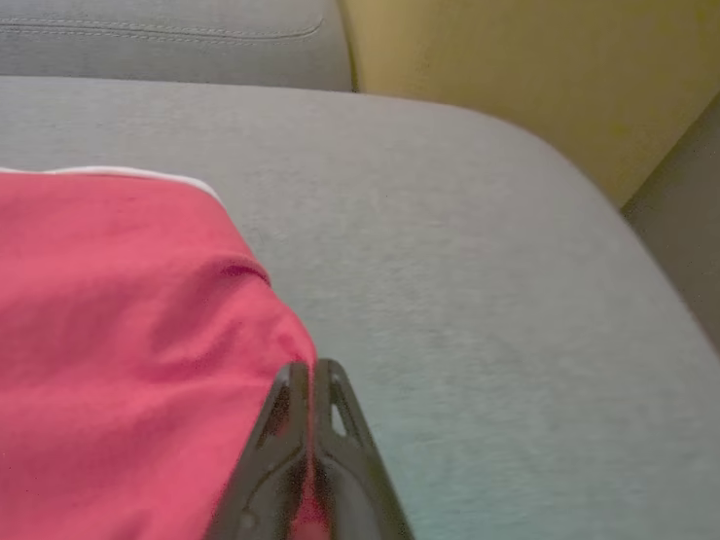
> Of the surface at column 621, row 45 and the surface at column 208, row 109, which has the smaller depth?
The surface at column 208, row 109
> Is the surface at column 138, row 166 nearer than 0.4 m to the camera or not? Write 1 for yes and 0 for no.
1
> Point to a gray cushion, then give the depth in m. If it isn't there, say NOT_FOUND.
column 508, row 385, 0.18 m
